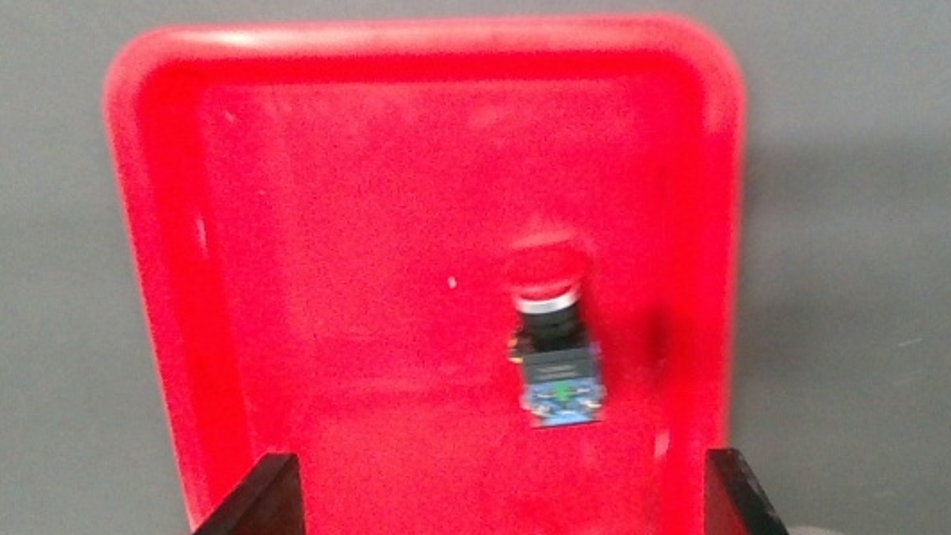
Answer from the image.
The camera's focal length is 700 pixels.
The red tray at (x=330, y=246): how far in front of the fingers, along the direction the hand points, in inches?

6.7 in

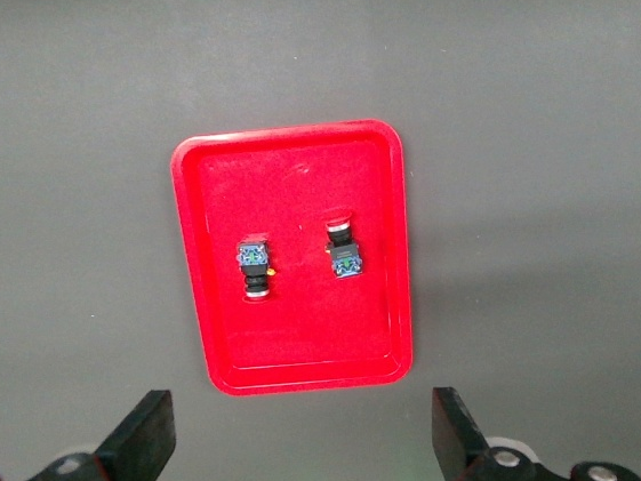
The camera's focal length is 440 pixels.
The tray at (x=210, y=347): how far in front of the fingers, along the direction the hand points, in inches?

15.7 in

